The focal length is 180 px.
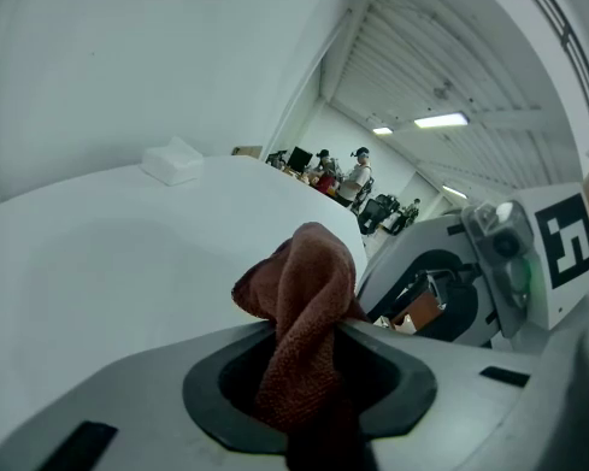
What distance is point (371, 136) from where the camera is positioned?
4.104 meters

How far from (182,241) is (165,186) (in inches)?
6.30

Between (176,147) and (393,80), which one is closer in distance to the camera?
(176,147)

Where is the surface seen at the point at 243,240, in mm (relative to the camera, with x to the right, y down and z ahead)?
(-86, 8, 305)

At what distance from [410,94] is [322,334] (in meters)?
3.645

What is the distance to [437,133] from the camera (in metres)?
2.619

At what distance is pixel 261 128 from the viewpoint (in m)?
1.281

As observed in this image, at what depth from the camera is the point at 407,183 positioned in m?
4.241

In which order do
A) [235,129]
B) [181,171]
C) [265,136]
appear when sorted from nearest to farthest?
[181,171] → [235,129] → [265,136]

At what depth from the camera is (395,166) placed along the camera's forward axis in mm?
4206

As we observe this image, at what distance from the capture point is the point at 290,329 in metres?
0.089

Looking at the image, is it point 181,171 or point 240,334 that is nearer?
point 240,334

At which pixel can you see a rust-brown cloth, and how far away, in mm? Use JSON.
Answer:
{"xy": [301, 300], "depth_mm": 98}

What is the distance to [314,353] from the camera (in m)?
0.084

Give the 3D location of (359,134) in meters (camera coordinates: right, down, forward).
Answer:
(1.654, -2.604, 4.123)

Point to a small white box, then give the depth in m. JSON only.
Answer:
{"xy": [172, 159], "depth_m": 0.302}

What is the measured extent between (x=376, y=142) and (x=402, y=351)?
5179 mm

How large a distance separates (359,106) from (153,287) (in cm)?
526.4

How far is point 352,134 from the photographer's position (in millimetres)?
4144
